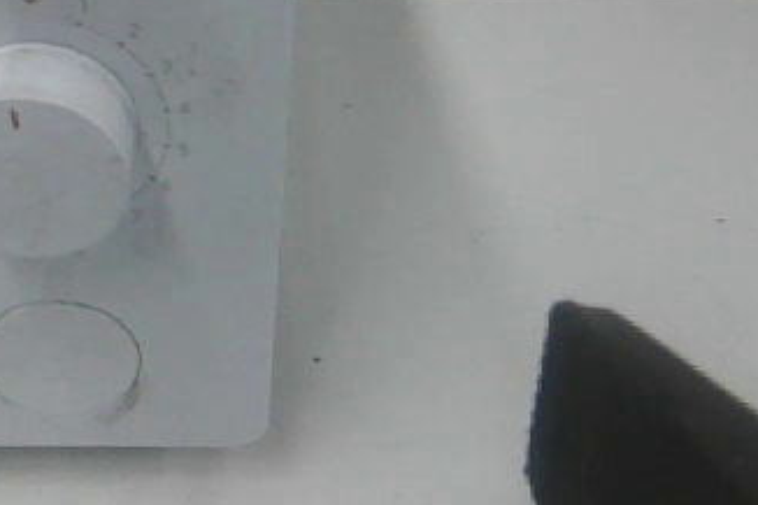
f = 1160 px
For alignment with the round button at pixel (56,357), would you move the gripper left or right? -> left
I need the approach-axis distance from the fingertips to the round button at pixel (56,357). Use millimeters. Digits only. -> 116
